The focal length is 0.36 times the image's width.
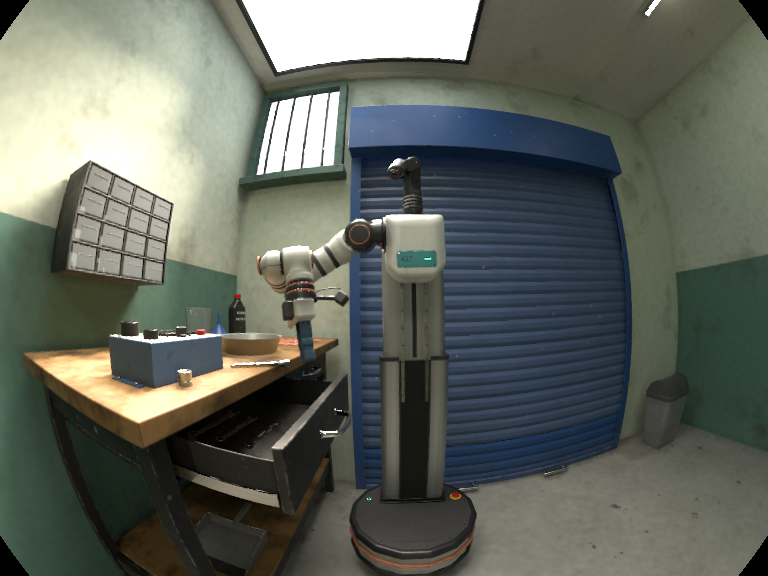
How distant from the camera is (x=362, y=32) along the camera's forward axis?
116.2 cm

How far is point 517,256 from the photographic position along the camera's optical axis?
4.601 ft

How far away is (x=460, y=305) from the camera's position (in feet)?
4.535

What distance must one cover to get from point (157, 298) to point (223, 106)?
3.701ft

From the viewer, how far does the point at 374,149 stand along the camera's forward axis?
135.3cm

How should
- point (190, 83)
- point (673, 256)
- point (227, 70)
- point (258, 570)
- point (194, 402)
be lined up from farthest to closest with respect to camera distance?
1. point (673, 256)
2. point (227, 70)
3. point (190, 83)
4. point (258, 570)
5. point (194, 402)

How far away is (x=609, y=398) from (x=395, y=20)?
2688mm

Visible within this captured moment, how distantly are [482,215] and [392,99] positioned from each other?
101.1cm

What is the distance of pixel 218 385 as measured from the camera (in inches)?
16.27

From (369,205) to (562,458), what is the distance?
77.00 inches

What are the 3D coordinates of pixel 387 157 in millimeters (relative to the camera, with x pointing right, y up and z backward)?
(21, 773, -1506)

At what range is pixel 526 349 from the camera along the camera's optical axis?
1334 mm

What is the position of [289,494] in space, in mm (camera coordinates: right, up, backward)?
(-129, -282, -287)

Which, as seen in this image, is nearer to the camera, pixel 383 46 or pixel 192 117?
pixel 192 117

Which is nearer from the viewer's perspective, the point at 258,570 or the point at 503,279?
the point at 258,570

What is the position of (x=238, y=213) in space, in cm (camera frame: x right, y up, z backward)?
(-89.8, 46.0, -149.5)

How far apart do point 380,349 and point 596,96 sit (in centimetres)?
258.5

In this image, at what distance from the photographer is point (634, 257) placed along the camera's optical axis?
1.393 metres

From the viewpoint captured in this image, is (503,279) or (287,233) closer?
(503,279)

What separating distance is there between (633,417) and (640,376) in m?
0.323

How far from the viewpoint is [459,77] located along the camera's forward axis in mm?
1554

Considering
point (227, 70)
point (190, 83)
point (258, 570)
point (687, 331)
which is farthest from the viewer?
point (687, 331)

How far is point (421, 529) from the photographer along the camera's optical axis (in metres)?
0.705
